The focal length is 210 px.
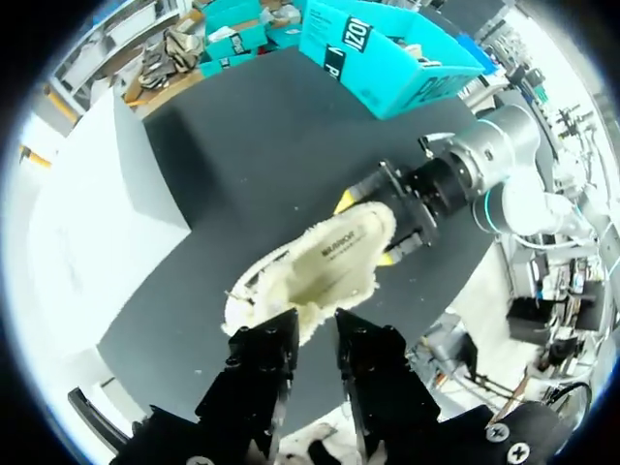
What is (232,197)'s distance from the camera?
10.94 inches

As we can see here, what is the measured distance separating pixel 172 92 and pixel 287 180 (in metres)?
0.343

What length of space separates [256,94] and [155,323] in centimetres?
43.3

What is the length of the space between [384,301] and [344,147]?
26.4 cm

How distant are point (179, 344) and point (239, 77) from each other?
1.632 feet

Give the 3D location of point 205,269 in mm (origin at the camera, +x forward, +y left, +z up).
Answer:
(259, 155, -45)

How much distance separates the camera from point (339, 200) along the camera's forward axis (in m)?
0.309

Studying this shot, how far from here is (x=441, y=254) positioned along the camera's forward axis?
0.343 m

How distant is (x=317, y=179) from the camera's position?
0.306 metres

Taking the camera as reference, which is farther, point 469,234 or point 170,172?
point 469,234

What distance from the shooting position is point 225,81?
0.293 m

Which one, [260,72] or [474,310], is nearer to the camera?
[260,72]

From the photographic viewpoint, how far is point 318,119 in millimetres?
319

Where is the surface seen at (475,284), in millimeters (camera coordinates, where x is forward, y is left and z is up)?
(1261, -1296, -373)

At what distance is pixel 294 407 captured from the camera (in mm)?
260

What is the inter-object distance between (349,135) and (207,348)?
1.380 feet

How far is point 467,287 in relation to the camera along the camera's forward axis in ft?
4.054

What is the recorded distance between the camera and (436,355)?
2.598ft

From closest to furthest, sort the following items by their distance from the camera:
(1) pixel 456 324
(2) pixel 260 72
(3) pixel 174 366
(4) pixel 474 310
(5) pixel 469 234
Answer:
(3) pixel 174 366
(2) pixel 260 72
(5) pixel 469 234
(1) pixel 456 324
(4) pixel 474 310

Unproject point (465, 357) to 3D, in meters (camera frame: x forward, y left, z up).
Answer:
(0.729, -0.798, -0.637)

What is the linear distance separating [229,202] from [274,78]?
0.274m

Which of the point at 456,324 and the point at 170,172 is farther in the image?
the point at 456,324

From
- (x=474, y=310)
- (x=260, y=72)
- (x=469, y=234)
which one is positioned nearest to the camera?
(x=260, y=72)
